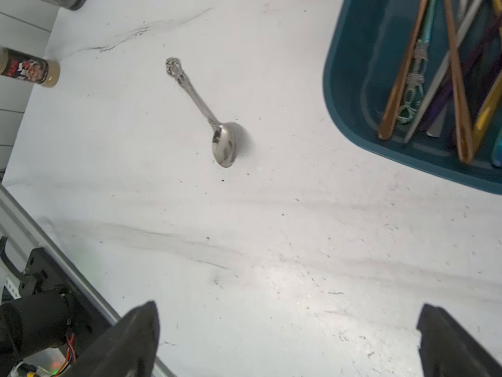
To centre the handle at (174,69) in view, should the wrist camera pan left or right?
left
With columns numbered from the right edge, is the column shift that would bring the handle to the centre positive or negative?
negative
